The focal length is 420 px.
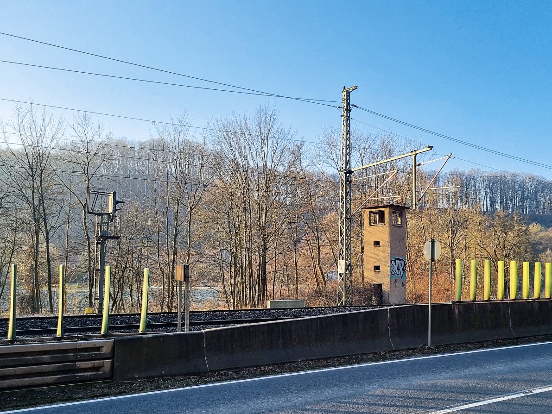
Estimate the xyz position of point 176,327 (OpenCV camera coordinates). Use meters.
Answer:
(-3.08, 3.73, 13.05)

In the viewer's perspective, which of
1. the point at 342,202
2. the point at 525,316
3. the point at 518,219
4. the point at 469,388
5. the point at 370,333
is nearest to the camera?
the point at 469,388

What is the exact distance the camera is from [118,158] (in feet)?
121

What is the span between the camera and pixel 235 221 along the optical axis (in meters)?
35.5

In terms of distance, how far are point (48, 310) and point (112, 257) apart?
641 centimetres

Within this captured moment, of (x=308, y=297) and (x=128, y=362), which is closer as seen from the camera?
(x=128, y=362)

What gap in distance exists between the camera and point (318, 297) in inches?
1384

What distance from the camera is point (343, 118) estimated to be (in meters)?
22.1

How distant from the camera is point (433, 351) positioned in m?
10.9

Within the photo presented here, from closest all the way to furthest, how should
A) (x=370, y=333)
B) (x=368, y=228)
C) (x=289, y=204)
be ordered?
(x=370, y=333) < (x=368, y=228) < (x=289, y=204)

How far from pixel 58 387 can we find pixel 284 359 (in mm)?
4456

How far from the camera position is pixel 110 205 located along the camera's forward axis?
943 inches

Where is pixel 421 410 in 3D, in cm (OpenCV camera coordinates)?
(200, 281, 580)

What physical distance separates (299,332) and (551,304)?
10498mm

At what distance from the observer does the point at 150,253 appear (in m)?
36.9

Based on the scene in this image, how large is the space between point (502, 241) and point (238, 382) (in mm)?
43300

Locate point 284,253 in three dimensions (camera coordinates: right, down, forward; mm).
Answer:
(755, 4170, 38152)

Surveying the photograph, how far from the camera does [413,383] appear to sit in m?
7.38

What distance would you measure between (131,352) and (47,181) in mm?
27939

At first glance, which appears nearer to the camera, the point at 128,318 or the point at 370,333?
the point at 370,333

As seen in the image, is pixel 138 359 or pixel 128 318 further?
pixel 128 318

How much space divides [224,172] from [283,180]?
5.08 m

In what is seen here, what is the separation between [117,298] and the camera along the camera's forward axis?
34.8m
